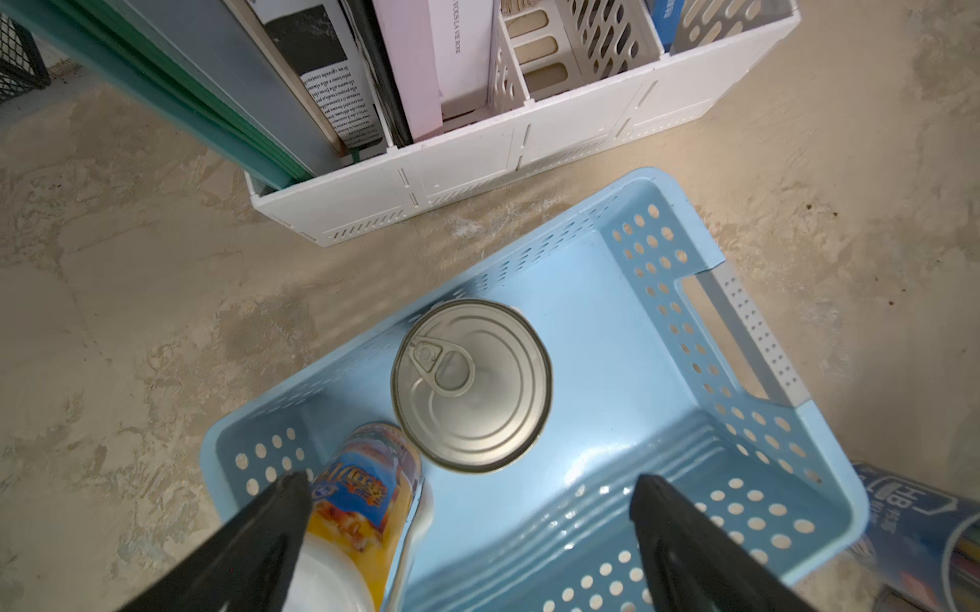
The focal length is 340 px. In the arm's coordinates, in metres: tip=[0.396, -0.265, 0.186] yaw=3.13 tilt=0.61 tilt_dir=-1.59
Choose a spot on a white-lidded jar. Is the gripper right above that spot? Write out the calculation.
White-lidded jar: pixel (361, 509)
Going straight down, the gripper lands at: (475, 438)
Error right in the image: about -0.052 m
Error up in the image: about -0.031 m
Image right, in the arm's axes = (cos(yaw), sin(yaw)) = (cos(3.13), sin(3.13)) = (-1.000, 0.012)
Image up, in the arm's axes = (-sin(yaw), cos(yaw)) = (-0.012, -1.000)
Move = error right * image right + error up * image up = -0.052 * (-1.000, 0.012) + (-0.031) * (-0.012, -1.000) = (0.052, 0.030) m
Goal = tip + move = (0.396, -0.265) + (0.052, 0.030) = (0.448, -0.235) m
Distance to move = sqrt(0.052^2 + 0.030^2) = 0.060 m
Lined up (within 0.02 m)? 0.060 >= 0.02, so no
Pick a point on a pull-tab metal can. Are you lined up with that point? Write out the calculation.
Pull-tab metal can: pixel (472, 384)
Going straight down, the gripper lands at: (475, 438)
Error right in the image: about -0.001 m
Error up in the image: about 0.022 m
Image right, in the arm's axes = (cos(yaw), sin(yaw)) = (cos(3.13), sin(3.13)) = (-1.000, 0.012)
Image up, in the arm's axes = (-sin(yaw), cos(yaw)) = (-0.012, -1.000)
Move = error right * image right + error up * image up = -0.001 * (-1.000, 0.012) + 0.022 * (-0.012, -1.000) = (0.001, -0.022) m
Goal = tip + move = (0.396, -0.265) + (0.001, -0.022) = (0.397, -0.287) m
Distance to move = sqrt(0.001^2 + (-0.022)^2) = 0.022 m
Lined up (within 0.02 m)? 0.022 >= 0.02, so no
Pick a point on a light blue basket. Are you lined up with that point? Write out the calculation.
Light blue basket: pixel (742, 329)
Going straight down, the gripper lands at: (475, 438)
Error right in the image: about 0.145 m
Error up in the image: about 0.047 m
Image right, in the arm's axes = (cos(yaw), sin(yaw)) = (cos(3.13), sin(3.13)) = (-1.000, 0.012)
Image up, in the arm's axes = (-sin(yaw), cos(yaw)) = (-0.012, -1.000)
Move = error right * image right + error up * image up = 0.145 * (-1.000, 0.012) + 0.047 * (-0.012, -1.000) = (-0.146, -0.045) m
Goal = tip + move = (0.396, -0.265) + (-0.146, -0.045) = (0.250, -0.310) m
Distance to move = sqrt((-0.146)^2 + (-0.045)^2) = 0.153 m
Lined up (within 0.02 m)? 0.153 >= 0.02, so no
